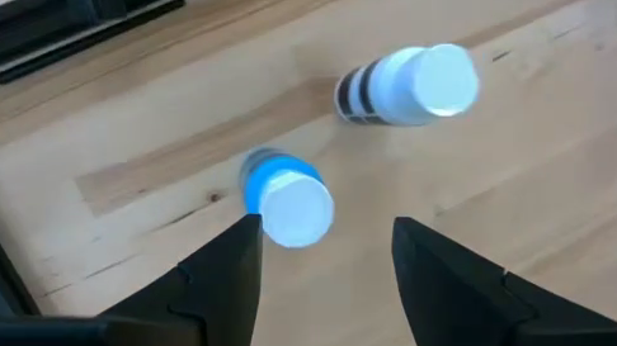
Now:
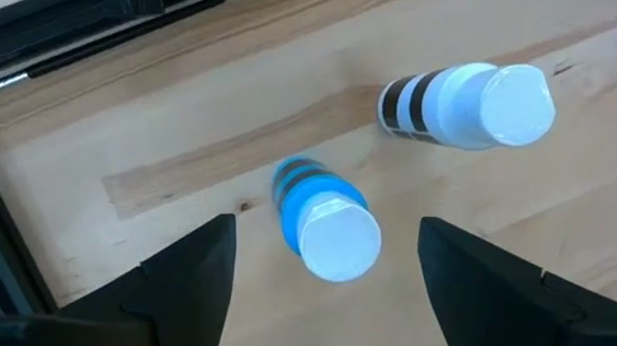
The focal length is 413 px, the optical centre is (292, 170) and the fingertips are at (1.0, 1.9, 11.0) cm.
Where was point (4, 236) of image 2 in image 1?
out of view
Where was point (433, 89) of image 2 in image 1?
[377, 73]
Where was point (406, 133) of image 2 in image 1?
[360, 118]
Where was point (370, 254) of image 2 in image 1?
[323, 224]
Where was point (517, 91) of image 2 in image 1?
[444, 66]
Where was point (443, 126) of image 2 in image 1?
[387, 106]
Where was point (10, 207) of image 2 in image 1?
out of view
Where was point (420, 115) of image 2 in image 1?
[368, 99]
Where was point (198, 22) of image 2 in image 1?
[161, 25]
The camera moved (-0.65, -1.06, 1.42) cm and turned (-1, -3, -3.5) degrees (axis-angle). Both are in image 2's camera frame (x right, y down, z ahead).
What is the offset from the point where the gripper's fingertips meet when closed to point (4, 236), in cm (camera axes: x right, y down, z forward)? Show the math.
In image 1: out of view, so can't triangulate
Estimated depth ≈ 20.6 cm
Right of the camera ≈ -14.6 cm
Down from the camera ≈ 3.3 cm
Offset = (right, down, depth) - fingertips = (-14.6, 3.3, 20.6) - (1.0, 1.9, 11.0) = (-15.6, 1.4, 9.6) cm
Between the fingers? no
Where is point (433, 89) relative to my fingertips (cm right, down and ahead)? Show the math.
In image 1: (377, 73)
Lens distortion: small
Without the rotation = (377, 73) rotated by (1, 3, 3.5) degrees = (406, 70)
Shift in x = 406 - 433 = -27 px
Pixels from centre = 406 - 292 = 114 px
Depth = (focal length · move right - pixels from centre · move ahead) / shift = (413 · (-0.65) - 114 · 1.42) / (-27) = (-268.45 - 161.88) / (-27) = -430.33 / (-27) = 15.9 cm
Right of the camera = (x - centre x) · depth / focal length = (433 - 292) · 15.9 / 413 = 5.4 cm
Down from the camera = (y - centre y) · depth / focal length = (89 - 170) · 15.9 / 413 = -3.1 cm
Offset = (right, down, depth) - fingertips = (5.4, -3.1, 15.9) - (1.0, 1.9, 11.0) = (4.4, -5.0, 4.9) cm
Between the fingers? no
